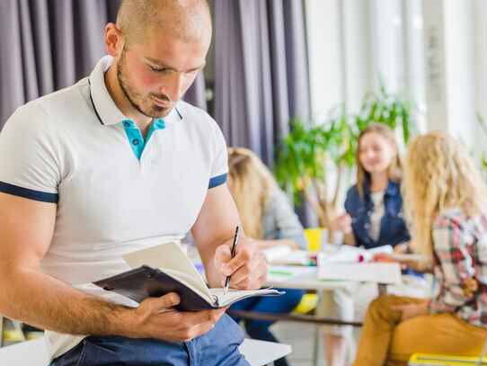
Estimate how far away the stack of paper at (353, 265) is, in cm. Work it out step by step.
Edge pixels: (317, 264), (399, 265)
Physical size ≈ 35.3 cm
Size in pixels = √((399 - 317)² + (265 - 264)²) = 82 px
Focal length ≈ 670 px
Depth = focal length · physical size / size in pixels = 670 · 35.3 / 82 = 288.4 cm
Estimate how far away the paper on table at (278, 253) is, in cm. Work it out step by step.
Edge pixels: (266, 258), (290, 248)
Physical size ≈ 13.2 cm
Size in pixels = √((290 - 266)² + (258 - 248)²) = 26 px
Depth = focal length · physical size / size in pixels = 670 · 13.2 / 26 = 340.2 cm
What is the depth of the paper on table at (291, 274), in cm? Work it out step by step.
Edge pixels: (268, 272), (315, 272)
Physical size ≈ 21.7 cm
Size in pixels = 315 - 268 = 47 px
Depth = focal length · physical size / size in pixels = 670 · 21.7 / 47 = 309.3 cm
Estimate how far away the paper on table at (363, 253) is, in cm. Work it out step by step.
Edge pixels: (335, 252), (392, 252)
Physical size ≈ 26.9 cm
Size in pixels = 392 - 335 = 57 px
Depth = focal length · physical size / size in pixels = 670 · 26.9 / 57 = 316.2 cm
